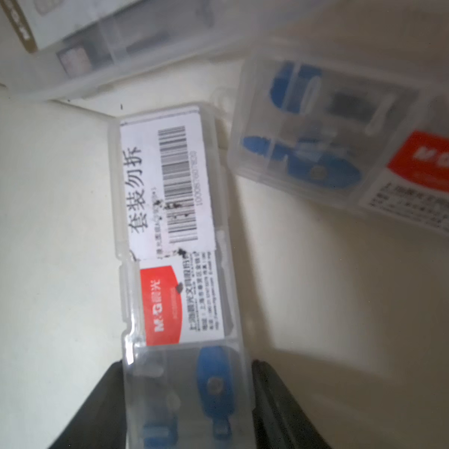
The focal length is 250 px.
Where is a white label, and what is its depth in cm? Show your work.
Pixel: (167, 197)
Edge pixels: (157, 113), (173, 254)
Size in the image = sqrt((173 - 157)^2 + (254 - 113)^2) = 142 px
Physical size ≈ 4.6 cm
Distance from the camera = focal length * physical size / size in the image = 250 * 4.6 / 142 = 8.1 cm
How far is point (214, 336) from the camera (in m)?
0.076
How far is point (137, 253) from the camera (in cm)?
8.2
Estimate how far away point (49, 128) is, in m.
0.113
